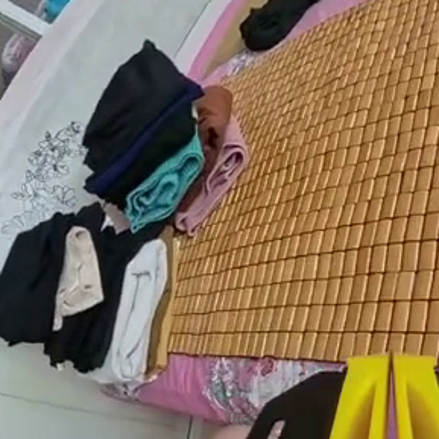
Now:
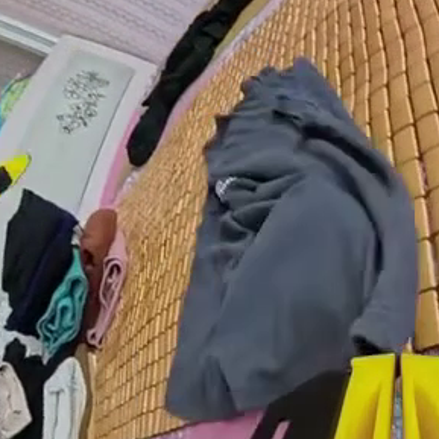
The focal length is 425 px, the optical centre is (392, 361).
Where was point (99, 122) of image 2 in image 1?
out of view
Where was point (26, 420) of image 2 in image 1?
[96, 298]
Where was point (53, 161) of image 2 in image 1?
[148, 18]
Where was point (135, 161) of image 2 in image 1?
[253, 44]
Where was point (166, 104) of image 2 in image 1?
out of view
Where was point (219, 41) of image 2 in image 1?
out of view
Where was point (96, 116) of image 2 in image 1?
out of view
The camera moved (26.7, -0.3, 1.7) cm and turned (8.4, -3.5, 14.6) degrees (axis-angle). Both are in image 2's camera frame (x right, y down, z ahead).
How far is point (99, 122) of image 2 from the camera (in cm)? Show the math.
Match in image 1: out of view, so can't triangulate
Estimated depth ≈ 134.3 cm
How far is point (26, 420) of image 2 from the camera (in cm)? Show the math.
Match in image 1: (96, 298)
Lens distortion: too large to triangulate
Estimated depth ≈ 71.0 cm
